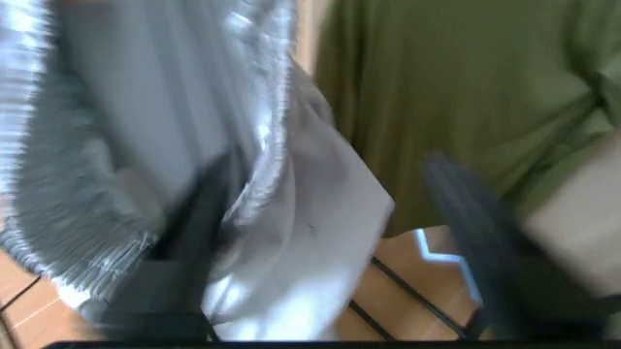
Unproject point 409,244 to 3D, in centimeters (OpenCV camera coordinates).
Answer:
(34.0, 23.6, 103.0)

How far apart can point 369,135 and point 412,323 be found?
2.290 ft

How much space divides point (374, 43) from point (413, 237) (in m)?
0.82

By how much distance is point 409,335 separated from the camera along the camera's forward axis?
35.30 inches

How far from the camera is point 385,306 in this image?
940 millimetres

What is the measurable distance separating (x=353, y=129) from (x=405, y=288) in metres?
0.69

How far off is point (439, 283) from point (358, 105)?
30.04 inches

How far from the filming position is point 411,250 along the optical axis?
1.02 metres

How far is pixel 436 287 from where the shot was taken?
968mm

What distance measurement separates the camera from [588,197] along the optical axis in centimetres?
57.4

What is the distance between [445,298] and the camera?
95.2 cm

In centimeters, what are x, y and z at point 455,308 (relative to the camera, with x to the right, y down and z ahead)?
(44.7, 40.7, 93.5)

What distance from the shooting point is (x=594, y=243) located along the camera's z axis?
0.63 m

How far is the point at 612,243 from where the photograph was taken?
1.983ft

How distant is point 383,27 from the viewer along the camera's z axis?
0.36 meters

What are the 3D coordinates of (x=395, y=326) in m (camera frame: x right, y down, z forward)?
(0.260, 0.447, 0.913)
